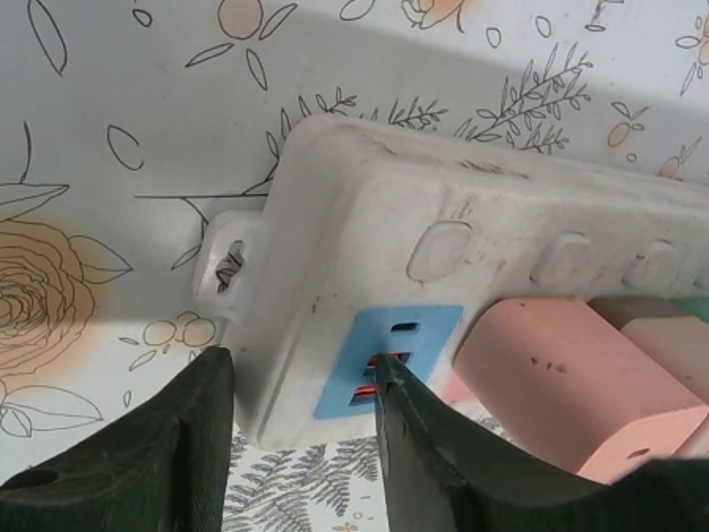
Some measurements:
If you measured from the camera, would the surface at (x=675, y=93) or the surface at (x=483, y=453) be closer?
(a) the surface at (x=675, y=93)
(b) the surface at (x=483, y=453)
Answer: b
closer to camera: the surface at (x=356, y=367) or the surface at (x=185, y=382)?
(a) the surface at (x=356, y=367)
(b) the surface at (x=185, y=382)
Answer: b
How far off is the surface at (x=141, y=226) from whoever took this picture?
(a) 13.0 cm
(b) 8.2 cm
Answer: a
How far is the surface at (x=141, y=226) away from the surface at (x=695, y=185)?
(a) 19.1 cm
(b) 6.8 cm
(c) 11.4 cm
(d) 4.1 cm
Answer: a
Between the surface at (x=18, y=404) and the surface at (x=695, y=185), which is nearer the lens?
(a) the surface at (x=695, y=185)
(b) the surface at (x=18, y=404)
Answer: b
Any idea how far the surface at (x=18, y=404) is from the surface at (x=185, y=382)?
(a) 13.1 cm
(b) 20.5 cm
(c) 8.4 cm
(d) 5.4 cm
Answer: d
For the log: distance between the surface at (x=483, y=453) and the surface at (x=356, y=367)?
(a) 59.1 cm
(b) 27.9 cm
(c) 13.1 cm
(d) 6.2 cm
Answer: d
